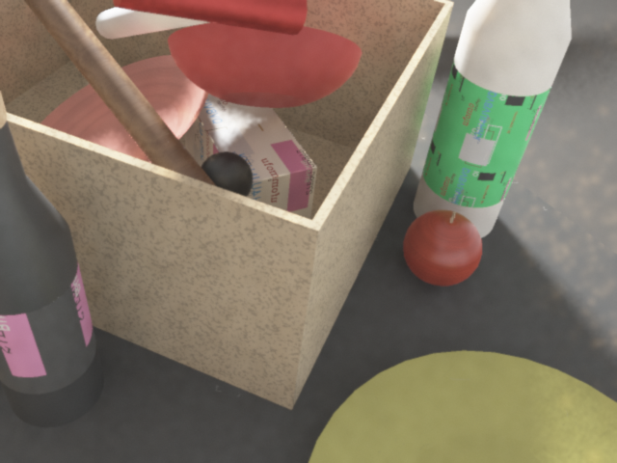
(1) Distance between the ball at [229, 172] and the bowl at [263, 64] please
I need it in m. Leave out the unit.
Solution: 0.077
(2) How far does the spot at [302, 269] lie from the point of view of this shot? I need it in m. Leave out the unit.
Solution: 0.336
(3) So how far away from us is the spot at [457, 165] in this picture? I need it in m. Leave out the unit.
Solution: 0.516
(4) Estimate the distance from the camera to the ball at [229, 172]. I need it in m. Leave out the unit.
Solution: 0.444
